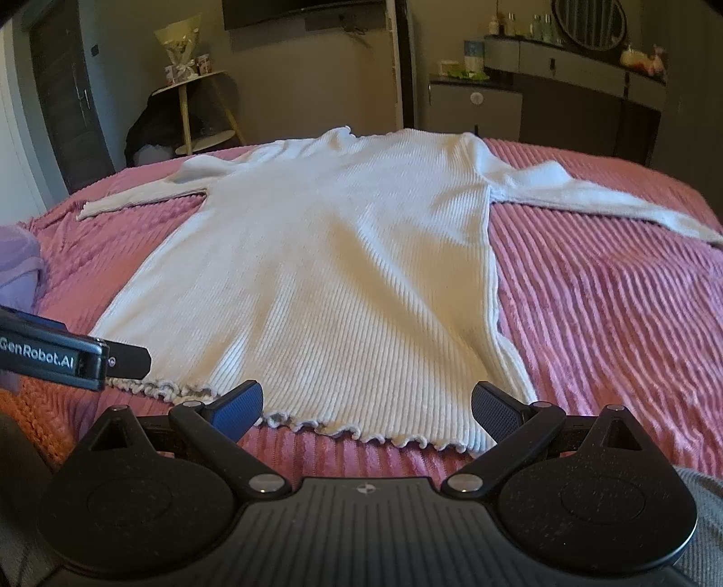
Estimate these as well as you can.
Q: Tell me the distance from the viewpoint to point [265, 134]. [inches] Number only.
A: 73.0
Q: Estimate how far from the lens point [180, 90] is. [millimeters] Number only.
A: 1358
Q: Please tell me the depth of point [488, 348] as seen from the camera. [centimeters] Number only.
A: 20.6
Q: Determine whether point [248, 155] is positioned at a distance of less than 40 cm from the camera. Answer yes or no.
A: no
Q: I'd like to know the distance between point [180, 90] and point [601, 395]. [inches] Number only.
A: 81.8
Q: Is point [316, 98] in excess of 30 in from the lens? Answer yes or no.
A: yes
